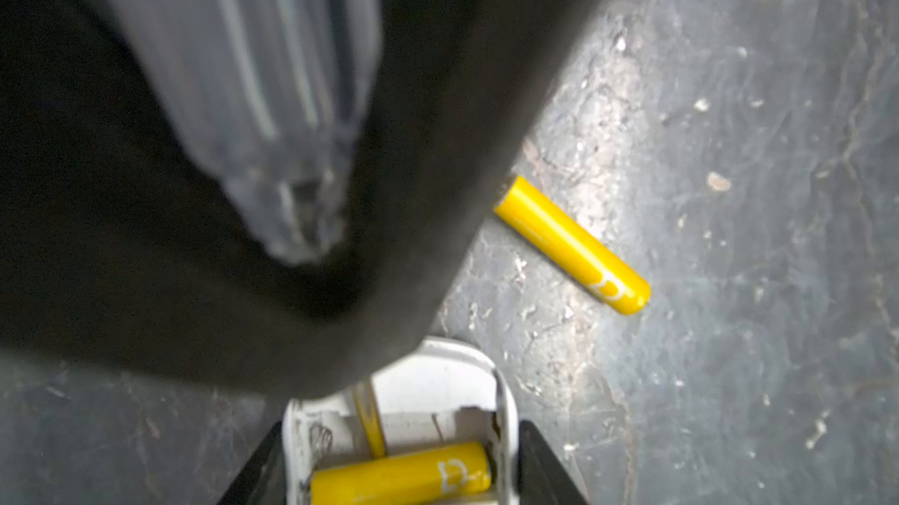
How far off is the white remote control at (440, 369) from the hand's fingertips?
The fingertips are 2.8 centimeters from the white remote control at (440, 369).
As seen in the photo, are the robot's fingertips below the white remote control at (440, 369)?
Yes.
